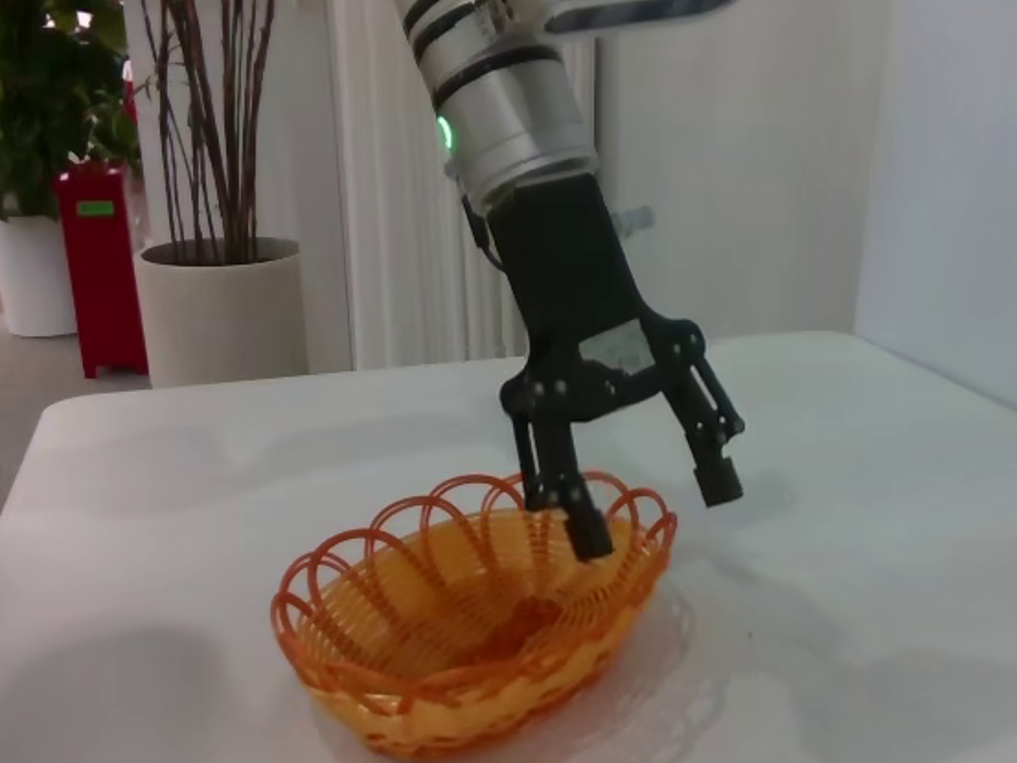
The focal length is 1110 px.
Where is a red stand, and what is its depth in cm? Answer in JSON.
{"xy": [103, 260], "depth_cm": 300.8}
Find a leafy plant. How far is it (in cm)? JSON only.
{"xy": [32, 129], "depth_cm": 298.7}
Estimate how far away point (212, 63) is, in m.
2.23
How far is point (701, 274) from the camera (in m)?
1.45
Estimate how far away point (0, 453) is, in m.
2.49
